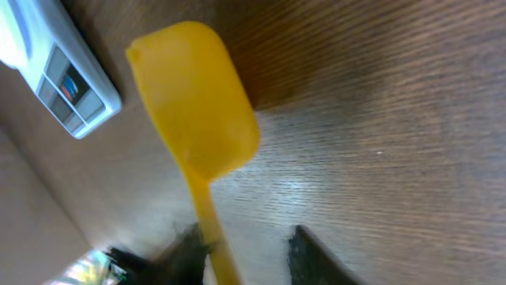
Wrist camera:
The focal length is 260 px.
How much space is there between your fingertips and the scale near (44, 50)?
(a) 23.4 cm (b) 44.3 cm
-> a
What horizontal-and-vertical displacement aligns the gripper with the yellow plastic scoop?
(a) left 1.8 cm, then up 4.5 cm (b) left 1.8 cm, then down 4.5 cm
-> a
Depth to the yellow plastic scoop, please.
(a) 5.0 cm (b) 9.0 cm
-> b
